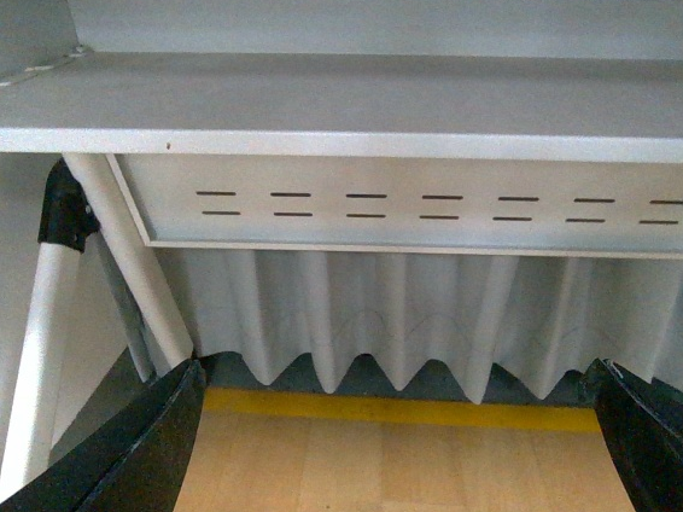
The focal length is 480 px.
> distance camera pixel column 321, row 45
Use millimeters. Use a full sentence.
Pixel column 321, row 45 is at a depth of 524 millimeters.
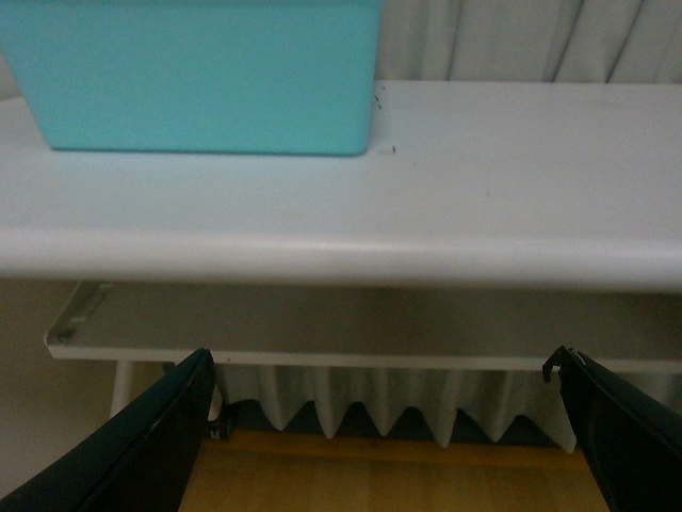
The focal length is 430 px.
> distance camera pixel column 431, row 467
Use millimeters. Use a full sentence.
Pixel column 431, row 467 is at a depth of 861 millimeters.
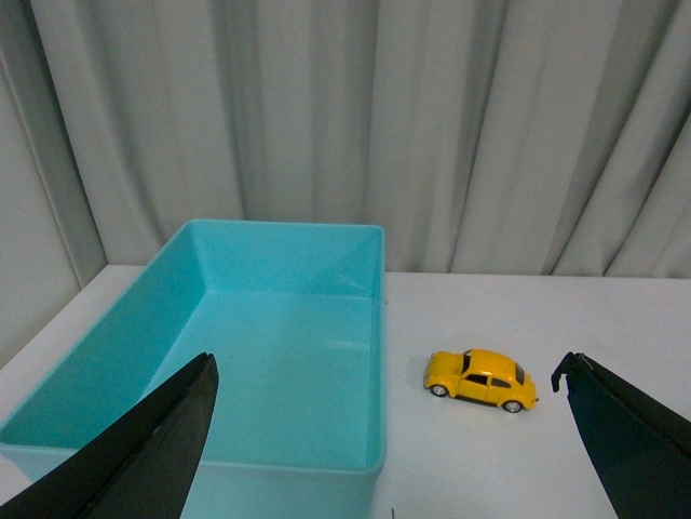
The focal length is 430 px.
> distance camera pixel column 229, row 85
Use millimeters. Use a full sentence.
Pixel column 229, row 85 is at a depth of 488 millimeters.
